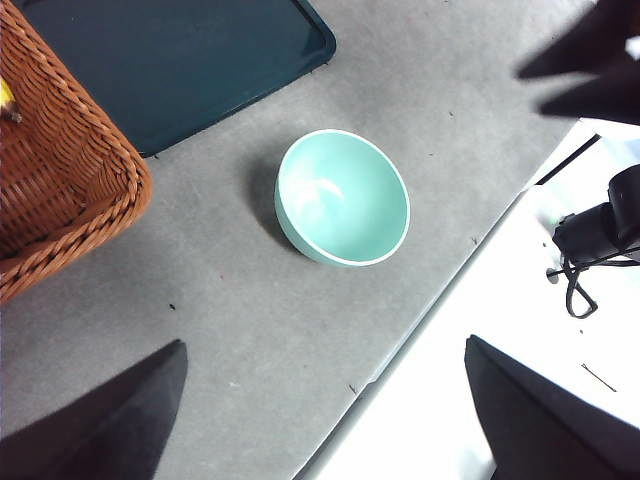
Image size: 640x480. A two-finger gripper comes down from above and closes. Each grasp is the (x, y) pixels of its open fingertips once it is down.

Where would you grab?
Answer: [[346, 209], [400, 253]]

